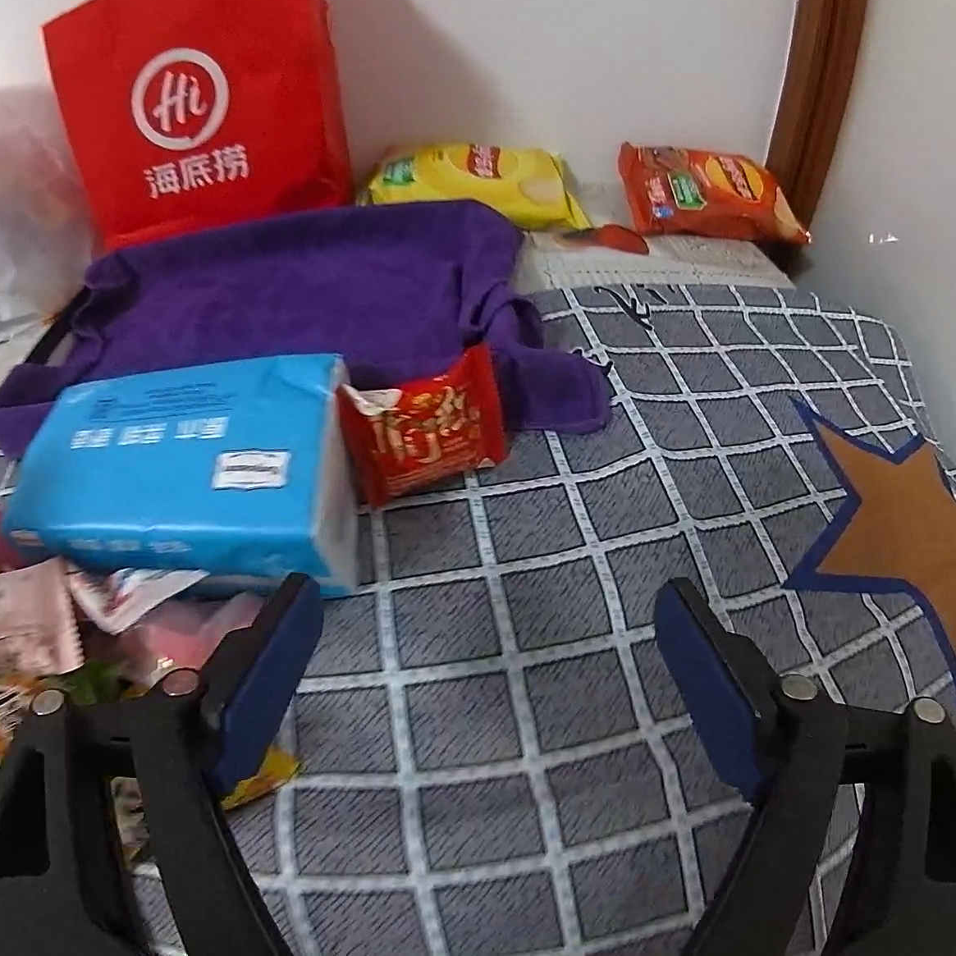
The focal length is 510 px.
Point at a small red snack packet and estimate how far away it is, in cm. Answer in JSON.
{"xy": [411, 435], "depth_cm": 19.7}
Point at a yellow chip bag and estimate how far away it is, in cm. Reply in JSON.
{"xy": [520, 183], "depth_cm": 38.2}
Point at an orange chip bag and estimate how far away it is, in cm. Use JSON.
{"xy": [680, 190], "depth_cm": 39.5}
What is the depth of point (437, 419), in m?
0.200
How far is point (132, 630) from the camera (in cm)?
14.2
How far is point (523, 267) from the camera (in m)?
0.345
